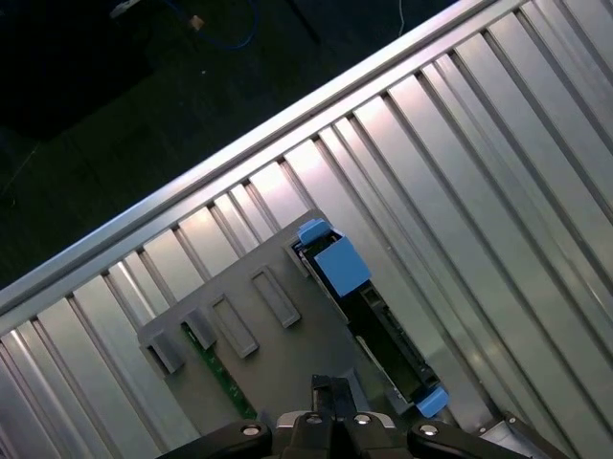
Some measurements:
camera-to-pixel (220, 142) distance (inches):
47.5
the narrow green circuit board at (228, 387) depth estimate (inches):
12.8
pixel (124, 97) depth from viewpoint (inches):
47.7
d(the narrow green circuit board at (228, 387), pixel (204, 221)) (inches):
6.0
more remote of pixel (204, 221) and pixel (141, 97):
pixel (141, 97)
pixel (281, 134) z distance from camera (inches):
14.5
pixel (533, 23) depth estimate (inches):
14.6
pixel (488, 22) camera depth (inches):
14.6
